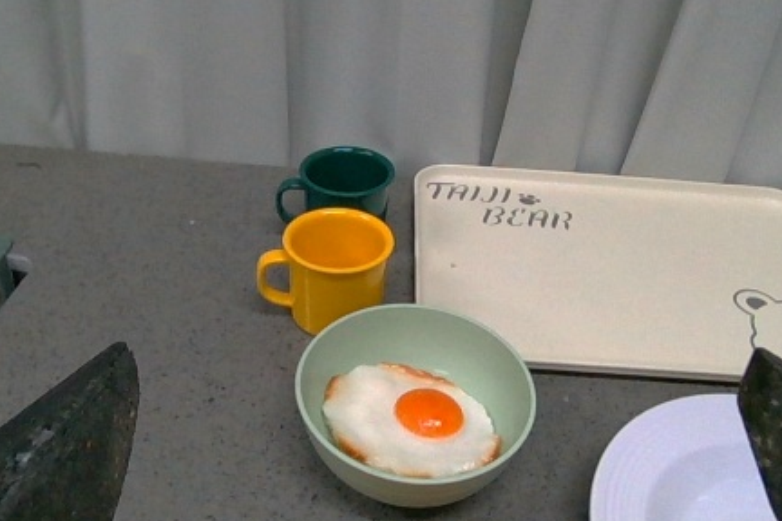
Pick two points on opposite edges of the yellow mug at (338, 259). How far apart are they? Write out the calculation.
Physical span ~ 9.0 cm
Edges: (292, 312), (374, 218)
Apparent span = sqrt((374 - 292)**2 + (312 - 218)**2) = 125 px
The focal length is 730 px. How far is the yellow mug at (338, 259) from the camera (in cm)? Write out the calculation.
Distance = focal length * physical span / apparent span = 730 * 9.0 / 125 = 52.6 cm
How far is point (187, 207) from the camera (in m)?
0.669
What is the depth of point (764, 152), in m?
0.694
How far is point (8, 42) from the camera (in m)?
0.684
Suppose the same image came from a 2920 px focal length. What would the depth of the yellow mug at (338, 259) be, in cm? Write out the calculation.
Distance = focal length * physical span / apparent span = 2920 * 9.0 / 125 = 210.2 cm
